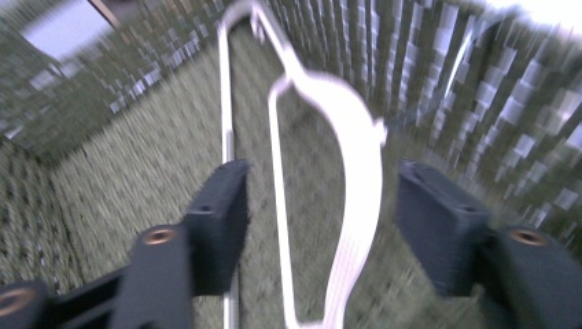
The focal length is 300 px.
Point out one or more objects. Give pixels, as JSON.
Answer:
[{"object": "white hanger", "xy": [357, 137]}]

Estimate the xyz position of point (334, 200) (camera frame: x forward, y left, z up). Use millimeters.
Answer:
(209, -30, -25)

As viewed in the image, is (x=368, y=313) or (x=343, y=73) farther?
(x=343, y=73)

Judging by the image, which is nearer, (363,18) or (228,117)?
(363,18)

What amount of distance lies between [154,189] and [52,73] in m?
0.128

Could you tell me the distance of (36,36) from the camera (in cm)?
22.5

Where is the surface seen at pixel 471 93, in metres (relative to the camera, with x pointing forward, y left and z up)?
(0.147, -0.089, 0.035)

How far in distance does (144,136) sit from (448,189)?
27.0cm

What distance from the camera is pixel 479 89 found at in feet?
0.463

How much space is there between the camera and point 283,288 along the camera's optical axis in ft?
0.633

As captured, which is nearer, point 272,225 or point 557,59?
point 557,59

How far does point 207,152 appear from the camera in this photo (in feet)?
0.831

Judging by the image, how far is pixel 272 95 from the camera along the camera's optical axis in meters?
0.262

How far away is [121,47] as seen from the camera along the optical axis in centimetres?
26.5

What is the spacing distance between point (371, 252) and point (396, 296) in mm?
29

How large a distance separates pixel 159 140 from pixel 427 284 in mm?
242

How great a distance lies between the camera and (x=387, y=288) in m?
0.179

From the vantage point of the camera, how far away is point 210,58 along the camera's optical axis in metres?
0.301
